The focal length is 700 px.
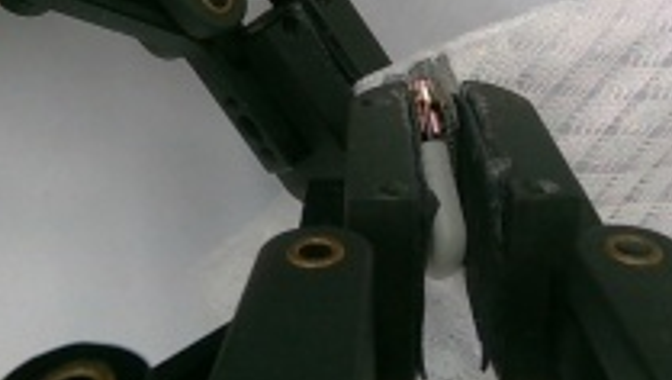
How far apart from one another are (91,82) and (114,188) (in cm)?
3.6

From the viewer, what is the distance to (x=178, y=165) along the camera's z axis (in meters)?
0.180

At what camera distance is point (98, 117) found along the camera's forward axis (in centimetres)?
19.6

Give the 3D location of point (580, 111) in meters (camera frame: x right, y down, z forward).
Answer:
(0.052, -0.017, 0.144)

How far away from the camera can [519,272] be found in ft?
0.241

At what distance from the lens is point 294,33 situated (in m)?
0.115

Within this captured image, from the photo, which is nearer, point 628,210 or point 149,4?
point 149,4

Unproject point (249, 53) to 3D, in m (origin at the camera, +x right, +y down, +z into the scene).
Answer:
(-0.014, -0.023, 0.115)

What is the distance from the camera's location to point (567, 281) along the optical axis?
0.231 ft

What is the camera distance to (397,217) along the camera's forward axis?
2.86 inches

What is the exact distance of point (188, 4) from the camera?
100mm

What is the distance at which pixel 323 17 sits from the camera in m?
0.118

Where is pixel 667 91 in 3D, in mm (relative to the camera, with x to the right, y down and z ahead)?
(69, -20, 138)

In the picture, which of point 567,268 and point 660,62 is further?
point 660,62

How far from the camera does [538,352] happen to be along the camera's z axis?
77 mm

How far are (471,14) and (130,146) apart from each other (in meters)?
0.095

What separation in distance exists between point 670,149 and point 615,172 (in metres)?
0.012

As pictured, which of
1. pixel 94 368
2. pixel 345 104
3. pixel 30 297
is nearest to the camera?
pixel 94 368

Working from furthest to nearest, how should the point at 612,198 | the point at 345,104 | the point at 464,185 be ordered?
the point at 612,198
the point at 345,104
the point at 464,185

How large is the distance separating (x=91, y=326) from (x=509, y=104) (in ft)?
0.406

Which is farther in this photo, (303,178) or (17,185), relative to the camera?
(17,185)

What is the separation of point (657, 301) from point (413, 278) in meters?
0.025
